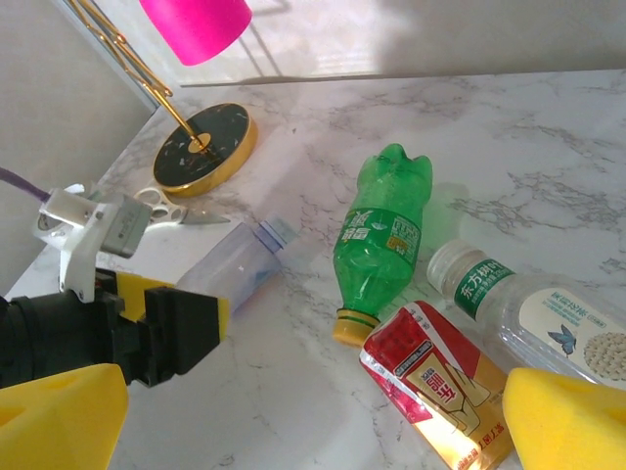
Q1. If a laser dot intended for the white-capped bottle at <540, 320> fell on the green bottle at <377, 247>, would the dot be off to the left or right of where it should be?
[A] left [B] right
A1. A

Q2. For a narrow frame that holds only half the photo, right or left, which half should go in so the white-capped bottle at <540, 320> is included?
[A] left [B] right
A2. B

